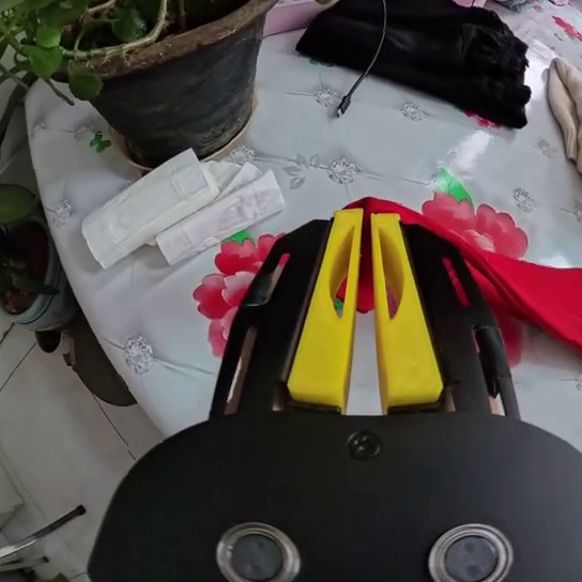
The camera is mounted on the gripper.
[INFO] distance camera to the spot at (181, 214): 29.9 centimeters
[INFO] camera-nearest of the spot at (443, 89) and the spot at (531, 402): the spot at (531, 402)
[INFO] the spot at (228, 1) vs the spot at (336, 183) farther: the spot at (336, 183)
[INFO] depth reading for the spot at (158, 23): 15.6 centimeters
[INFO] distance camera to the spot at (137, 147): 30.6 centimeters
[INFO] point-to-point distance the spot at (336, 183)–the spot at (137, 147): 24.3 centimeters
[INFO] straight-line distance the spot at (158, 23) to the spot at (181, 214): 17.9 centimeters
